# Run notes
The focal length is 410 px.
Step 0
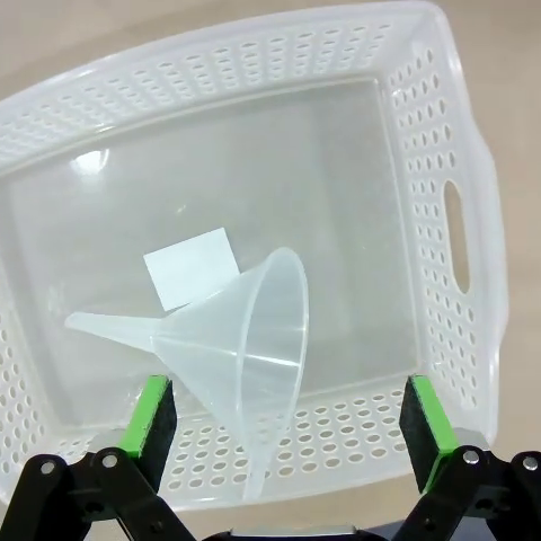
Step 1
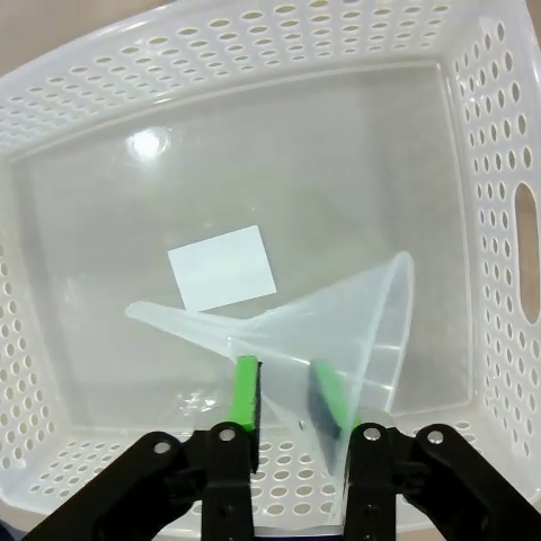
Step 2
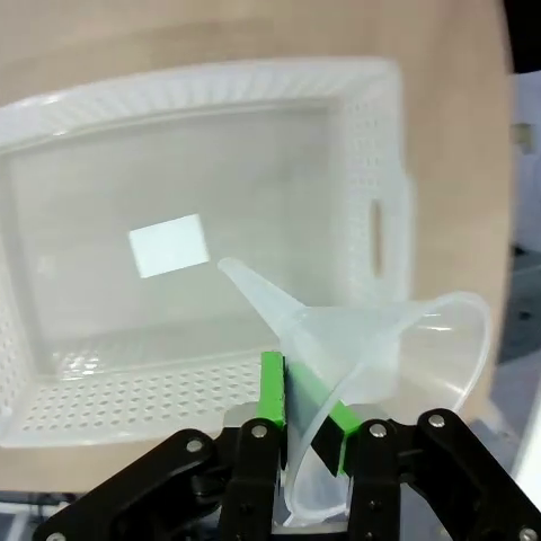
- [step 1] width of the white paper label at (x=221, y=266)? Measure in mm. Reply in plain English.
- Probably around 36 millimeters.
